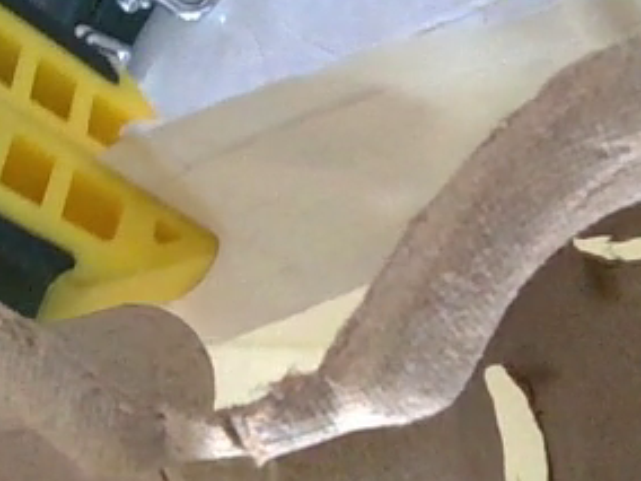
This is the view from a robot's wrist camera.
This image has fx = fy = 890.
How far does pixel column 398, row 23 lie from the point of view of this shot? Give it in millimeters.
444 millimeters

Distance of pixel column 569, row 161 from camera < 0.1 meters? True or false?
true

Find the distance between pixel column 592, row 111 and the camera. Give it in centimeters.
7.0 centimeters

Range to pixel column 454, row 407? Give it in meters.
0.076 meters

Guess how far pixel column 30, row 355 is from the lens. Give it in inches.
2.9 inches

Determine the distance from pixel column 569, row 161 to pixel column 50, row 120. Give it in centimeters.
10.0 centimeters

